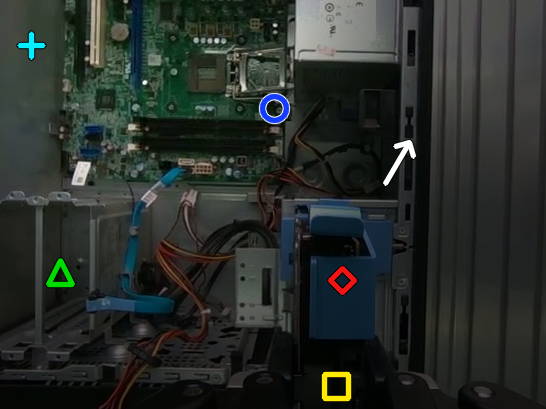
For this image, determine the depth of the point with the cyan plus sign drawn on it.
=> 41.3 centimetres
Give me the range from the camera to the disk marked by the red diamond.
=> 12.6 centimetres
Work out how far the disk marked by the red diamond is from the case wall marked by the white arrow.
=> 20.4 centimetres
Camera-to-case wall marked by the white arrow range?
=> 30.2 centimetres
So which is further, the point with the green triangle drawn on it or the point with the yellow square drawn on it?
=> the point with the green triangle drawn on it
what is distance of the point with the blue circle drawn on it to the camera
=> 45.2 centimetres
